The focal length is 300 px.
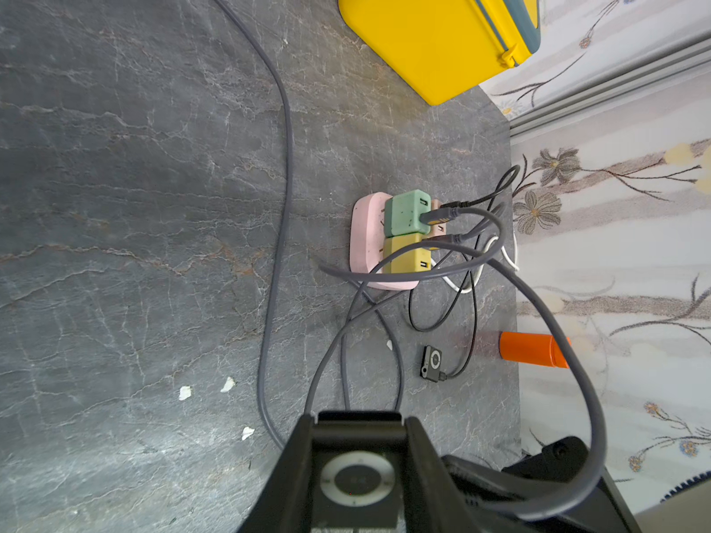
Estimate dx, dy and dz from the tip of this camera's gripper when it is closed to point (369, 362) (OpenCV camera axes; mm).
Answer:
(16, 54, 247)

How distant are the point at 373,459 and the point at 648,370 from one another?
0.750m

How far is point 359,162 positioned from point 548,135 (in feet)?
2.086

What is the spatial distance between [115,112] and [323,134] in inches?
7.06

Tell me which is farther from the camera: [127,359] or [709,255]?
[709,255]

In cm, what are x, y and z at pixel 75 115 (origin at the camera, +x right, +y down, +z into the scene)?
(-17.2, -8.7, 18.3)

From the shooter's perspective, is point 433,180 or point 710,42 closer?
point 433,180

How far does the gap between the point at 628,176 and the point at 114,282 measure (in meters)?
0.856

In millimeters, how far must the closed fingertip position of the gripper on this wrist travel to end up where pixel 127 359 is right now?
177

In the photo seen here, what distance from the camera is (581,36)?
0.545 meters

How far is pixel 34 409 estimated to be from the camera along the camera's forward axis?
16.5cm

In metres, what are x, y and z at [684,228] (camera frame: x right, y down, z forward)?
(0.612, -0.066, 0.547)

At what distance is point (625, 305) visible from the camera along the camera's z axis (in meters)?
0.599

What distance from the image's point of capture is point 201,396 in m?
0.221

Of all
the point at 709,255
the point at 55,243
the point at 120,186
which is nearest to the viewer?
the point at 55,243

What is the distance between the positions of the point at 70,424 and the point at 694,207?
0.887 metres

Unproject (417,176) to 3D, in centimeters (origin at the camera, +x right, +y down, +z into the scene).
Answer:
(9.3, -12.6, 44.0)

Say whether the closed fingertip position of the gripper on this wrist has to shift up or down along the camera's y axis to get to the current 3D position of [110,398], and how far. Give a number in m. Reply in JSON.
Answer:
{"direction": "down", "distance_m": 0.027}

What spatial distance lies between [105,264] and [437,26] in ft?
1.275

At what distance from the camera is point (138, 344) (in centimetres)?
19.8

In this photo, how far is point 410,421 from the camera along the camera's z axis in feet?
0.286

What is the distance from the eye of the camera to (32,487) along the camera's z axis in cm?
16.2

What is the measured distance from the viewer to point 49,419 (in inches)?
6.62

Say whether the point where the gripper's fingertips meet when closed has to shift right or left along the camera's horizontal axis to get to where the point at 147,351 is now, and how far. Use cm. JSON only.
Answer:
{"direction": "left", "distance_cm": 14.0}

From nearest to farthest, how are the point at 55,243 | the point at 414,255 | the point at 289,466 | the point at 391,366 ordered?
1. the point at 289,466
2. the point at 55,243
3. the point at 414,255
4. the point at 391,366

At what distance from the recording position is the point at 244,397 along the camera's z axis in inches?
9.55

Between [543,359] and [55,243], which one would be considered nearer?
[55,243]
